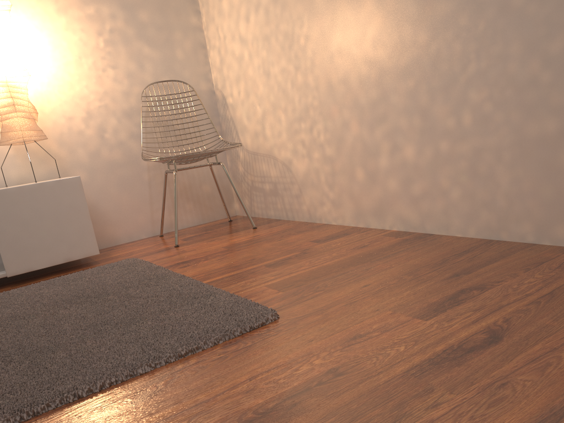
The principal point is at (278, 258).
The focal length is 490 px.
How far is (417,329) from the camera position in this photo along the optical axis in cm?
112

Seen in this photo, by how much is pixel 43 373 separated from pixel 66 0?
2282 mm

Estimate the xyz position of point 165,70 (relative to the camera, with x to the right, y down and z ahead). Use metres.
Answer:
(-0.68, -1.14, 2.95)

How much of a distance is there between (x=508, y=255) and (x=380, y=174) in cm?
74

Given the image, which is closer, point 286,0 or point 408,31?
point 408,31

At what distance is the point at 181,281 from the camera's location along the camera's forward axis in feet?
5.84

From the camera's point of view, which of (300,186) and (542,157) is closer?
(542,157)

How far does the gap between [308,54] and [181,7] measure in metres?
1.13

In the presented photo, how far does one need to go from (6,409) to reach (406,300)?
3.21 ft

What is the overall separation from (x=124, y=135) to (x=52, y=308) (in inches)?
57.7

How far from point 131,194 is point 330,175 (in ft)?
4.11

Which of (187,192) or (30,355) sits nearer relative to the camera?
(30,355)

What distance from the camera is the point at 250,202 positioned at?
314 cm

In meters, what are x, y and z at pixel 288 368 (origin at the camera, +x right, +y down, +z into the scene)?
(0.02, 0.23, 1.04)

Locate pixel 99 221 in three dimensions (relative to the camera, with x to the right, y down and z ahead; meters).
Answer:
(-1.05, -0.22, 2.84)

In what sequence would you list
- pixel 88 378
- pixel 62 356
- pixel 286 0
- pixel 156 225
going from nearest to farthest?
pixel 88 378
pixel 62 356
pixel 286 0
pixel 156 225

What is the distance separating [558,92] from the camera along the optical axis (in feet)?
4.74

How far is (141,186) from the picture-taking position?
295cm

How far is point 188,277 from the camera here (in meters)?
1.84

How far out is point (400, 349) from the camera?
1040 millimetres

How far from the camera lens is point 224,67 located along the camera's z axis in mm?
2969

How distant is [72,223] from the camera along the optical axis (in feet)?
7.67

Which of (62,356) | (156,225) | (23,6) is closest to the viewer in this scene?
(62,356)
